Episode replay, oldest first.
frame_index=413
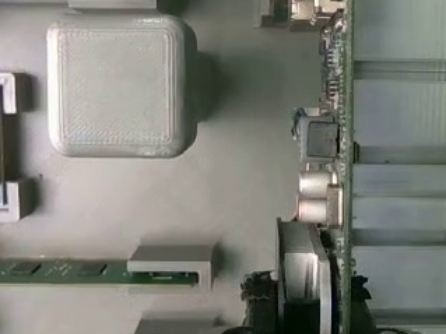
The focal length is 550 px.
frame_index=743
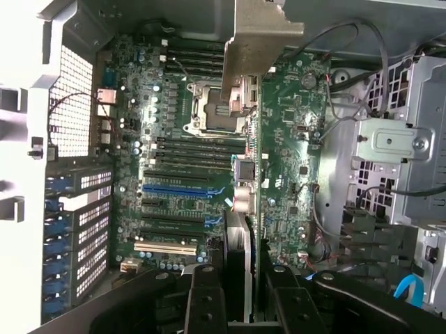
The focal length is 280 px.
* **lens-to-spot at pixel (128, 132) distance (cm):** 38
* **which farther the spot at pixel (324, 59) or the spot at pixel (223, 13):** spot at pixel (324, 59)
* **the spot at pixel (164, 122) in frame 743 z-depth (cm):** 38
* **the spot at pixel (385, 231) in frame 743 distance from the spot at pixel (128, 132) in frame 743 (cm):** 35
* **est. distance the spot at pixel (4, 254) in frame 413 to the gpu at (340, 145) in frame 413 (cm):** 19
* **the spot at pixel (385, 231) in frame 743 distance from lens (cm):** 32
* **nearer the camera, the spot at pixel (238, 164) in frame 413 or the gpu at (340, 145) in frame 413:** gpu at (340, 145) in frame 413
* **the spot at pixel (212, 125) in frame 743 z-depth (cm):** 38
